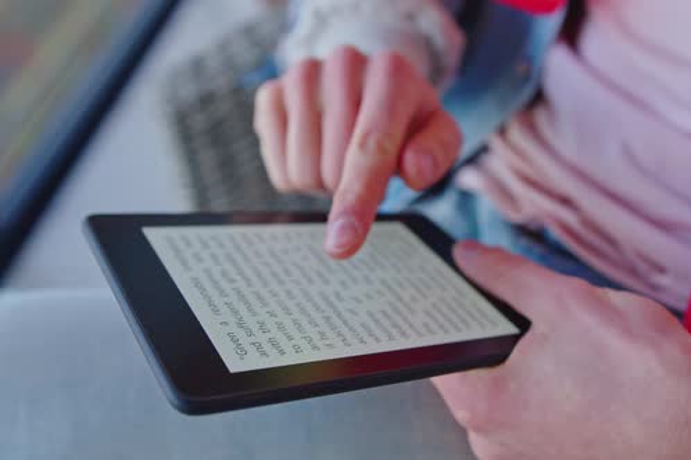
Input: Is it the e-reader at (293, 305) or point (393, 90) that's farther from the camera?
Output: Point (393, 90).
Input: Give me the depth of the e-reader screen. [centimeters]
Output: Approximately 43.1 cm.
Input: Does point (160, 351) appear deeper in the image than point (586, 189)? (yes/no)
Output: No.
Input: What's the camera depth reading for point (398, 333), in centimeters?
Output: Approximately 41.5 cm.
